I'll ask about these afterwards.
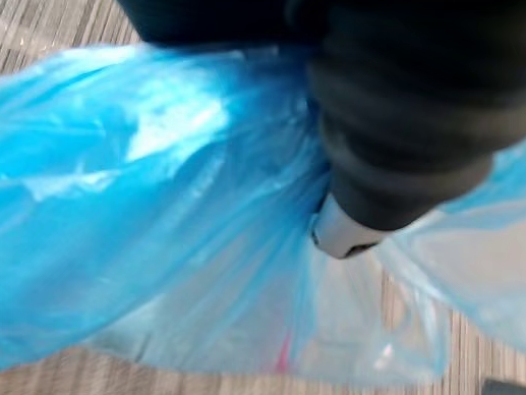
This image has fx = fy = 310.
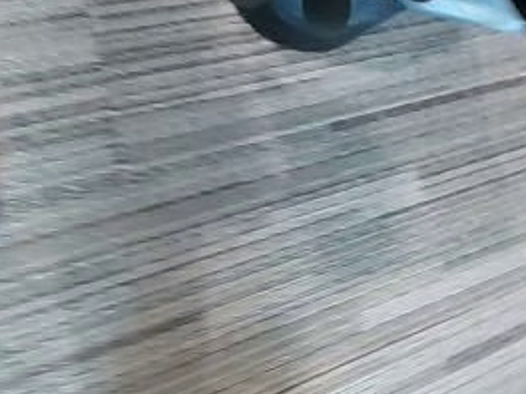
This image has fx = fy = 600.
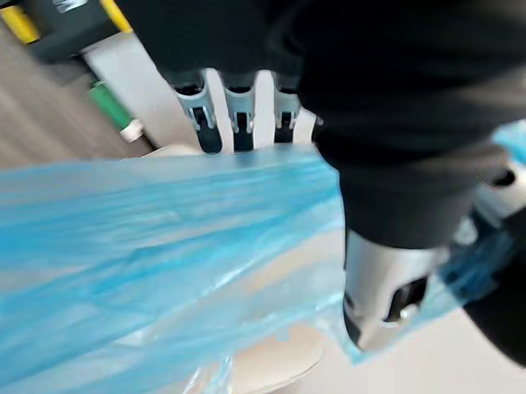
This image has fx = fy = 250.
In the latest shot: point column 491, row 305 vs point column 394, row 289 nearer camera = point column 394, row 289
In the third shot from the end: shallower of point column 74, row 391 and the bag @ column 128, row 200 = the bag @ column 128, row 200
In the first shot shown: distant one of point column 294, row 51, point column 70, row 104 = point column 70, row 104
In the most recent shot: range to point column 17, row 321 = 16 cm
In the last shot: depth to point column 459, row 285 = 11 cm
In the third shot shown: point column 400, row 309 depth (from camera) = 7 cm
